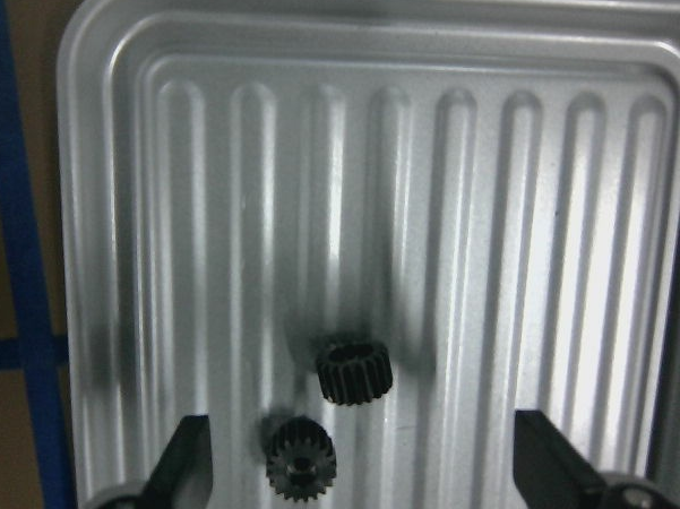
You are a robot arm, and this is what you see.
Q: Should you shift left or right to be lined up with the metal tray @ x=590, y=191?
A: right
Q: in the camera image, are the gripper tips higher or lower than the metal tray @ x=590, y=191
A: lower
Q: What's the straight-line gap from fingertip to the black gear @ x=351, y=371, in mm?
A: 20 millimeters
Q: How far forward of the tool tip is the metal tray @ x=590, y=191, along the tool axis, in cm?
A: 2 centimeters
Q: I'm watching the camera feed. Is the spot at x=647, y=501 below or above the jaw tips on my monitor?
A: below
